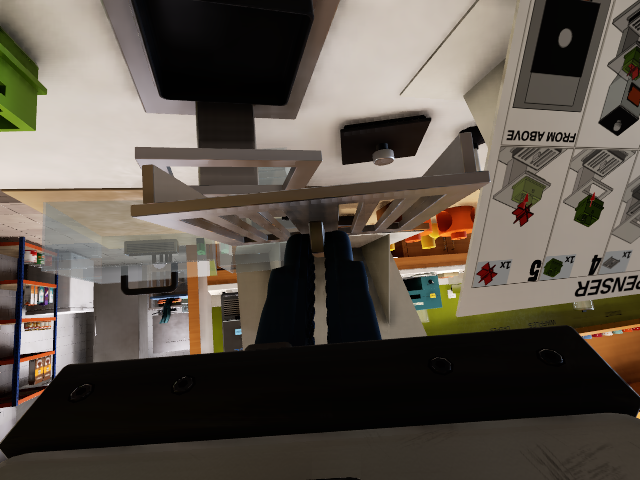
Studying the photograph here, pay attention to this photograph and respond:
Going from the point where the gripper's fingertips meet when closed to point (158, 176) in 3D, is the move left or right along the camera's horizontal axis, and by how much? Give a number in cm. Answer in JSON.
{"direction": "left", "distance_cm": 5.4}

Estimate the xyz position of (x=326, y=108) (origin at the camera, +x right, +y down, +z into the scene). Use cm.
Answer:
(0.8, -16.5, 44.4)

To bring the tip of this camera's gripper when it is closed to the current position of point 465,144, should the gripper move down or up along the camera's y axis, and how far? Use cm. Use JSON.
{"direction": "up", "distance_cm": 3.6}

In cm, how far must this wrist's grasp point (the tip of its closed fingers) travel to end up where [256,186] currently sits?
16.2

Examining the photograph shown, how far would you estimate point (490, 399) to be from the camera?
6.0cm

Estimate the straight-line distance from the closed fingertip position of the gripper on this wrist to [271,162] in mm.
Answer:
103

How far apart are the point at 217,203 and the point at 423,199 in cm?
9.6

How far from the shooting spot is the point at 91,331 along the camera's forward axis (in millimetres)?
6860

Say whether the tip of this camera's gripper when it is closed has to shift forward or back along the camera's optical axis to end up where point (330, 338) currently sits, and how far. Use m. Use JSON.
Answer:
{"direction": "back", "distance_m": 0.067}

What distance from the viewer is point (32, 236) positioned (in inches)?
157.60

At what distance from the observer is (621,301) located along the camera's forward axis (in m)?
4.173

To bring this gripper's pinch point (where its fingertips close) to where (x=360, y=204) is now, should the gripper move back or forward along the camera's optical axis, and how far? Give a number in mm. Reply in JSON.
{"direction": "back", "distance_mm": 34}

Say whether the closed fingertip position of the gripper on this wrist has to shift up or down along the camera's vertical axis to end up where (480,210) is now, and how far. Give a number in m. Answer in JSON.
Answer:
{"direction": "up", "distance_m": 0.031}

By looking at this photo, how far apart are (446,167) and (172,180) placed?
100 mm

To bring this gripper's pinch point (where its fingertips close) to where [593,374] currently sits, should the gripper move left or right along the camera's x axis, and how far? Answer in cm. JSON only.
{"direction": "right", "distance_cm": 4.9}

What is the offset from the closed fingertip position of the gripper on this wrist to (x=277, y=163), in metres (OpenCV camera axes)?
(-0.029, -0.058, 0.081)

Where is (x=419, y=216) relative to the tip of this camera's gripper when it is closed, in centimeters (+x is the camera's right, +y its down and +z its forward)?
(4.7, -1.6, 0.0)

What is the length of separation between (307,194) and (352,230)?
0.091 meters

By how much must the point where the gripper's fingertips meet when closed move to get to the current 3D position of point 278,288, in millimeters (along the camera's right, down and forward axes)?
(-14, 11, -44)

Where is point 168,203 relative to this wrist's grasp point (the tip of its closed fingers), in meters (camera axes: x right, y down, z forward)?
(-0.047, -0.017, -0.053)
